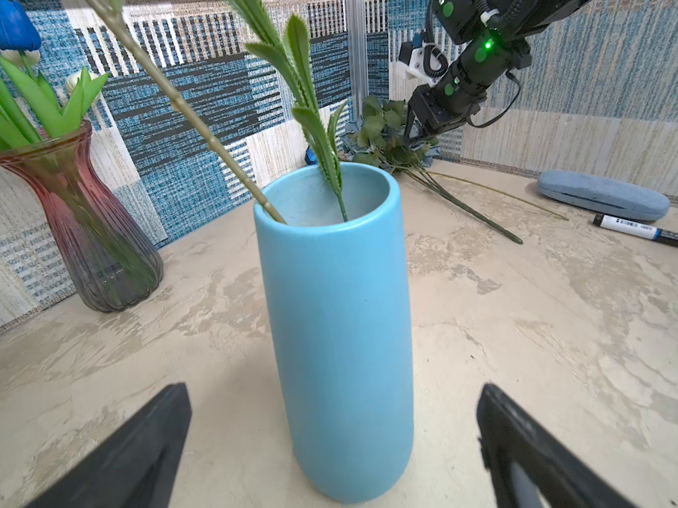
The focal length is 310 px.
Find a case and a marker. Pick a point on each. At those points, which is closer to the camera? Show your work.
Case: pixel (603, 195), depth ≈ 45.6 cm
Marker: pixel (671, 239), depth ≈ 39.5 cm
Depths: 39.5 < 45.6
Closer to the camera: marker
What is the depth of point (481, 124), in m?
0.660
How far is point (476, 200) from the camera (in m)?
0.540
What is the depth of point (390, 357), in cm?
16.0
